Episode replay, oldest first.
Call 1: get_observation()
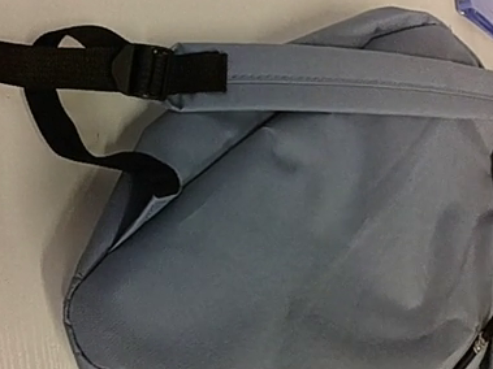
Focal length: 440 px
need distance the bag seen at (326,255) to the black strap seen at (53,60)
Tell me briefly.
About 21.2 cm.
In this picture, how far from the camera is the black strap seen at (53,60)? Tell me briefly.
24.5 cm from the camera.
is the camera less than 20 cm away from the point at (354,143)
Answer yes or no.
no
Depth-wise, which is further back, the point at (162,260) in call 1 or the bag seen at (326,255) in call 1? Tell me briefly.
The bag seen at (326,255) in call 1.
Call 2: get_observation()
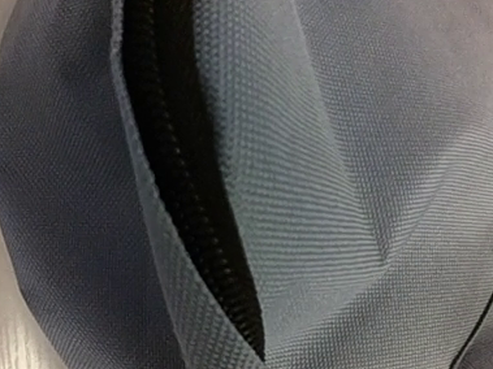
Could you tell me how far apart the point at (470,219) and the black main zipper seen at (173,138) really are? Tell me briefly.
10.5 cm or so.
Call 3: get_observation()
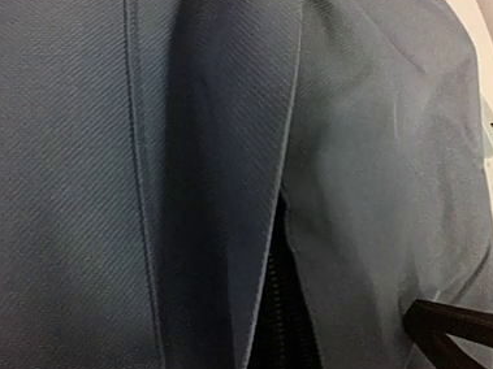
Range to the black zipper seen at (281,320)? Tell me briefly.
About 12.8 cm from the camera.
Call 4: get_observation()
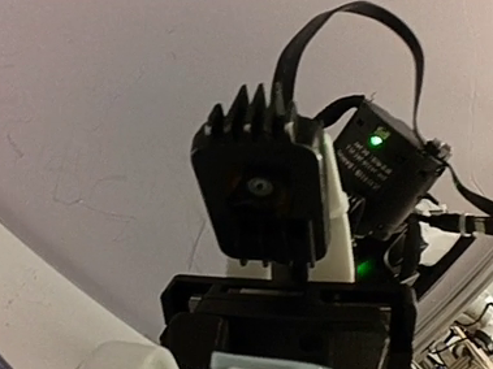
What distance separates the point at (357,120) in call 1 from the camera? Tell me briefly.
I'd say 29.9 cm.
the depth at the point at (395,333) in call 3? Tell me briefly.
It's roughly 16.1 cm from the lens.
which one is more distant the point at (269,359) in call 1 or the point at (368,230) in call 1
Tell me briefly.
The point at (368,230) in call 1, by depth.
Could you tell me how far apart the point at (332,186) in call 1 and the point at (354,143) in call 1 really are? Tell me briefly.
Looks like 3.4 cm.
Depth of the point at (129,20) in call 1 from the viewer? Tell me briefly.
Maybe 29.7 cm.
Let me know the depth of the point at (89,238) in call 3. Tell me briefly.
About 11.1 cm.
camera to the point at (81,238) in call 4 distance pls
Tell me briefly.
About 68.8 cm.
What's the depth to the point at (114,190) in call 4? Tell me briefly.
Approximately 67.1 cm.
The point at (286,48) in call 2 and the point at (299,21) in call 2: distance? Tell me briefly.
They're about 1.7 cm apart.
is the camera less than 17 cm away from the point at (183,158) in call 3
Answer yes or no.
yes
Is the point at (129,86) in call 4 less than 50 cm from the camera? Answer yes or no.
no
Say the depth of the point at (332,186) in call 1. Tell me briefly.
29.4 cm.
